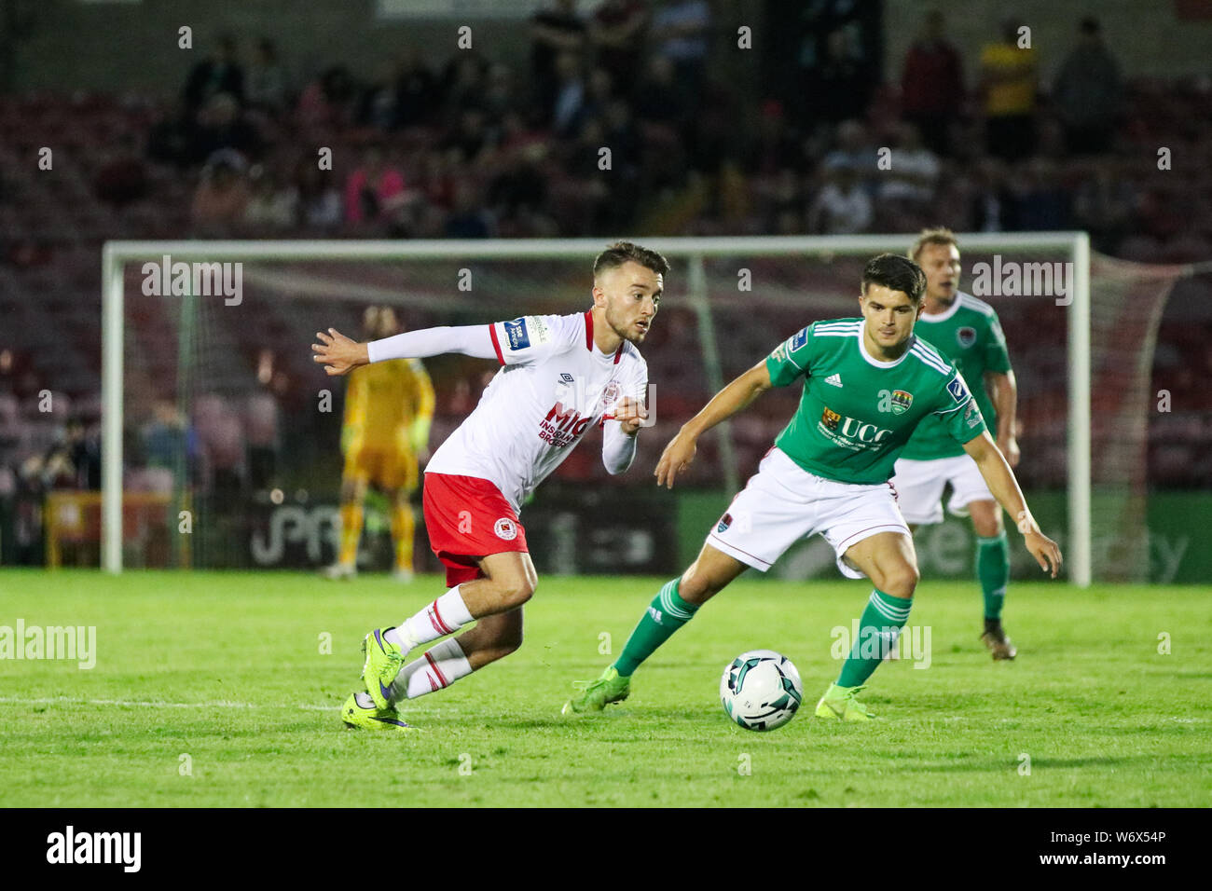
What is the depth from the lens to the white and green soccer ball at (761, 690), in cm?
596.5
